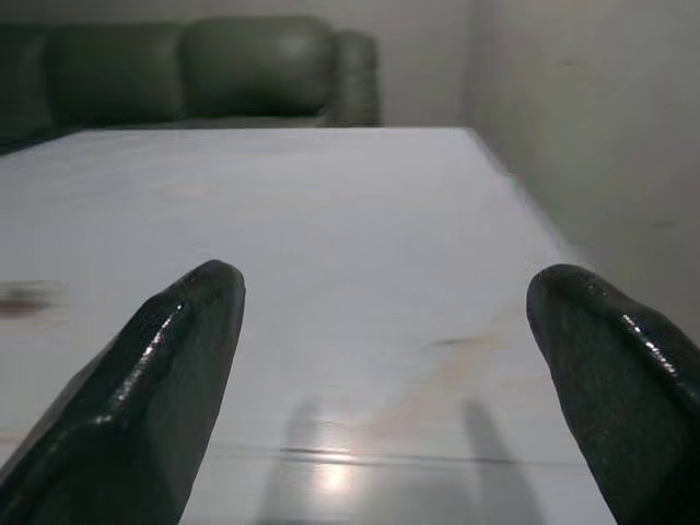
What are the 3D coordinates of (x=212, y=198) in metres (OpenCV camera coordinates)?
(-0.146, -0.063, 0.474)

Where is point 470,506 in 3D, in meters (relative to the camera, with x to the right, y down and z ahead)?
(0.045, 0.092, 0.163)

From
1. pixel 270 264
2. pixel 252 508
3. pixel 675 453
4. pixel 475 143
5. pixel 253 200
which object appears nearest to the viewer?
pixel 675 453

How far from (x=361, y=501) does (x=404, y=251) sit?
0.214 m

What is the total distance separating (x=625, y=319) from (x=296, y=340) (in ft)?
0.655

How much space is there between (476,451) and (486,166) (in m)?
0.466

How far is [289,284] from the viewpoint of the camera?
1.012 feet

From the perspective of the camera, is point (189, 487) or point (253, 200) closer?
point (189, 487)

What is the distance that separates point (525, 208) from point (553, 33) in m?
0.652

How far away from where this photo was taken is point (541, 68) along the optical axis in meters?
0.931

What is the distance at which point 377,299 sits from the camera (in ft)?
0.951

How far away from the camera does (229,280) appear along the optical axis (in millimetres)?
93

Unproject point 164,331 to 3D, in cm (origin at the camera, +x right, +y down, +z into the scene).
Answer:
(-2.8, 1.1, 6.7)

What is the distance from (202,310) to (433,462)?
0.141 metres

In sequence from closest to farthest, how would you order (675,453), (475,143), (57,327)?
1. (675,453)
2. (57,327)
3. (475,143)

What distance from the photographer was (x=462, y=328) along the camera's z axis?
10.19 inches

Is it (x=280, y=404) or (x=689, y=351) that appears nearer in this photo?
(x=689, y=351)

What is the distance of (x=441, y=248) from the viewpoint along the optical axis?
1.170ft

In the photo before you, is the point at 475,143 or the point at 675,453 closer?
the point at 675,453

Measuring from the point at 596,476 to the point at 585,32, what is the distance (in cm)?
93.2

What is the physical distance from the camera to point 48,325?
0.893ft

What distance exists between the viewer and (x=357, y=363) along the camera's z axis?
23.4 centimetres

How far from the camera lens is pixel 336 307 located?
0.282 m
